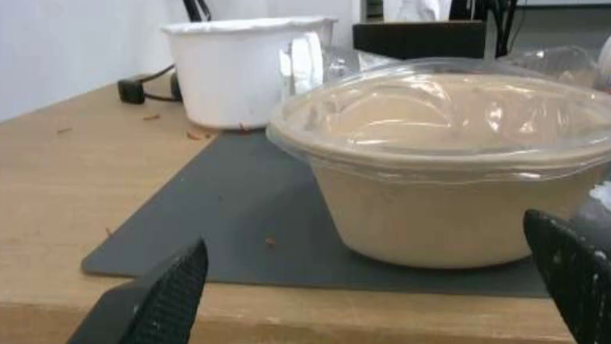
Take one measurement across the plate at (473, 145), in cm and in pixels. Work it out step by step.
Real size ~ 13.2 cm
Endpoints: (473, 59), (473, 267)
Apparent size = 267 - 59 = 208 px
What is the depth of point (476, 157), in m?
0.157
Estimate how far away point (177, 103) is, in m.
0.593
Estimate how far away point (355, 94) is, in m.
0.257
